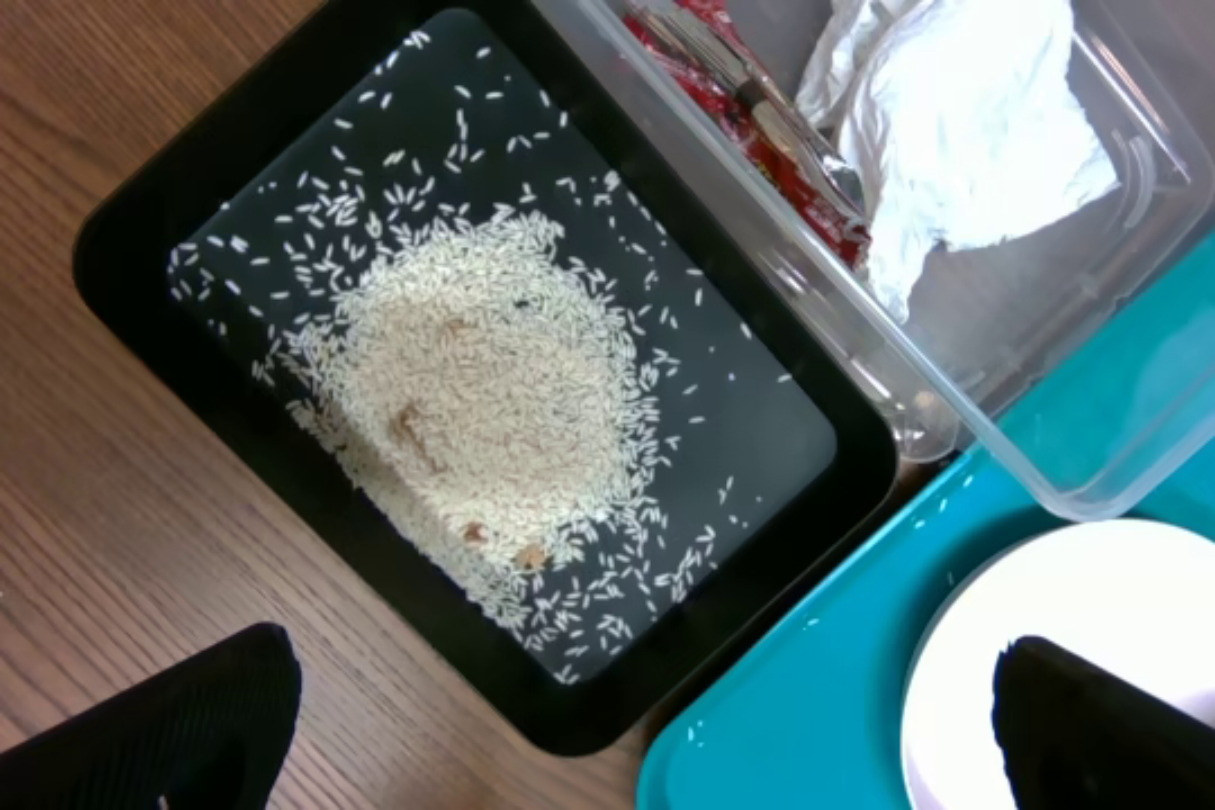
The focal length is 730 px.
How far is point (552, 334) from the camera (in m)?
0.31
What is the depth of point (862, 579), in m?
0.33
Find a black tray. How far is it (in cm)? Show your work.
Position in the image: (210, 165)
Endpoints: (244, 80), (739, 634)
Apparent span = √((739 - 244)² + (634 - 80)²) = 743 px
True span ≈ 28.2 cm
Distance from the camera = focal length × true span / apparent span = 730 × 28.2 / 743 = 27.7 cm
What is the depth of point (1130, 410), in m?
0.33
